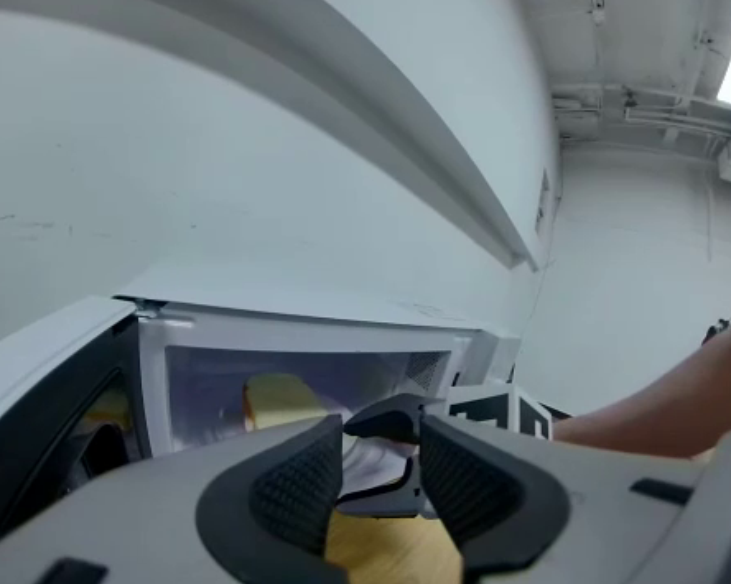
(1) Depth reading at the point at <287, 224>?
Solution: Estimated at 56.3 centimetres.
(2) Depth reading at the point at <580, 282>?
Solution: Estimated at 209.9 centimetres.
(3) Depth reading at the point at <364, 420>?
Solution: Estimated at 25.2 centimetres.
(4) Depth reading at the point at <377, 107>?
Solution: Estimated at 63.0 centimetres.
